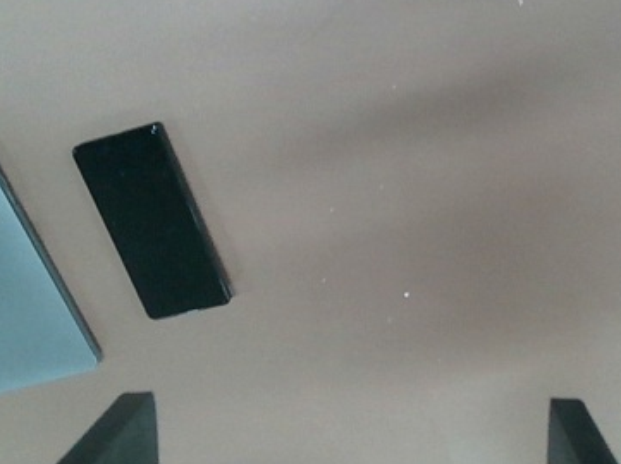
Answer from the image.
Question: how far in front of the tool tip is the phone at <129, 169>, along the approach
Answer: 0.353 meters

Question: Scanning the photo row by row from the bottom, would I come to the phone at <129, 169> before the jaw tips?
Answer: no

